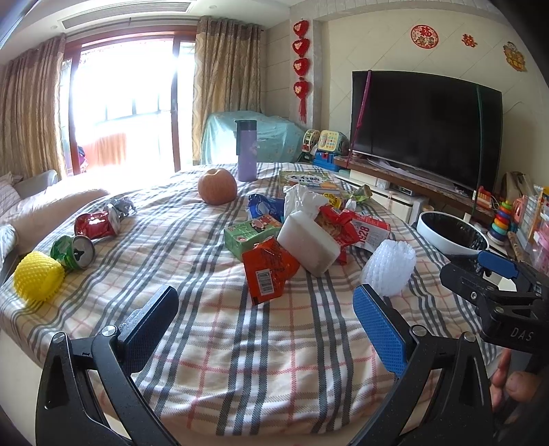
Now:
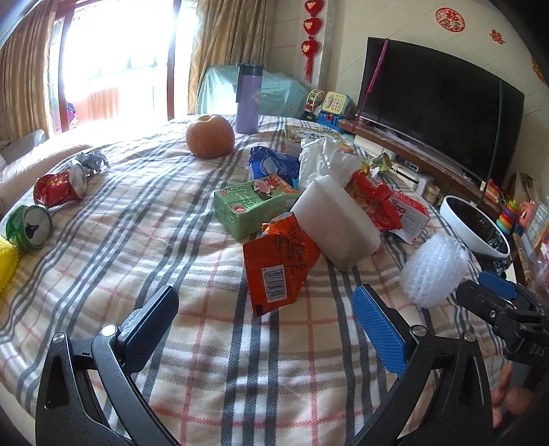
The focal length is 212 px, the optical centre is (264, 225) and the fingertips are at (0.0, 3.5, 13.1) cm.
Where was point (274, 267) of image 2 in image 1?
[263, 270]
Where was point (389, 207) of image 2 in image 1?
[349, 228]
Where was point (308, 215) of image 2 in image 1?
[287, 239]
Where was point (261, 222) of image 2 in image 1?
[254, 243]
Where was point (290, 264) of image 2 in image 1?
[273, 268]
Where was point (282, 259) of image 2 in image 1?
[268, 265]
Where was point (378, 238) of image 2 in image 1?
[339, 250]
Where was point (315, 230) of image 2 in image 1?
[293, 249]
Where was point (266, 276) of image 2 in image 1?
[258, 277]
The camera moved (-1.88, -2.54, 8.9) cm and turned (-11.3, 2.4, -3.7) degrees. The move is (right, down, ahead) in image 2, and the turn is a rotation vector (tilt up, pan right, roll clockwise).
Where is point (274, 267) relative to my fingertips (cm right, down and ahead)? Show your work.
Match in image 1: (263, 270)
Lens distortion: small
With the camera's turn undone = (263, 270) rotated by (11.3, -2.4, 3.7) degrees = (253, 227)
Shift in y = 227 − 267 = -40 px
Pixels from centre = 227 − 225 = 2 px
Depth = (focal length × move down − pixels from centre × move ahead) ÷ shift = (212 × (-2.54) − 2 × 8.9) ÷ (-40) = (-538.48 − 17.8) ÷ (-40) = -556.28 ÷ (-40) = 13.9 cm
Right of the camera = (x − centre x) × depth ÷ focal length = (274 − 264) × 13.9 ÷ 212 = 0.7 cm
Down from the camera = (y − centre y) × depth ÷ focal length = (267 − 225) × 13.9 ÷ 212 = 2.8 cm
From the fingertips = (right, down, depth) − fingertips = (0.7, 2.8, 13.9) − (0.0, 3.5, 13.1) = (0.7, -0.7, 0.8) cm
Between the fingers? maybe
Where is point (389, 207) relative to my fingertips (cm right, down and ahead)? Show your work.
Match in image 1: (349, 228)
Lens distortion: too large to triangulate
Estimated depth ≈ 18.3 cm
Right of the camera ≈ 12.4 cm
Down from the camera ≈ -1.8 cm
From the fingertips = (right, down, depth) − fingertips = (12.4, -1.8, 18.3) − (0.0, 3.5, 13.1) = (12.4, -5.3, 5.2) cm
Between the fingers? no
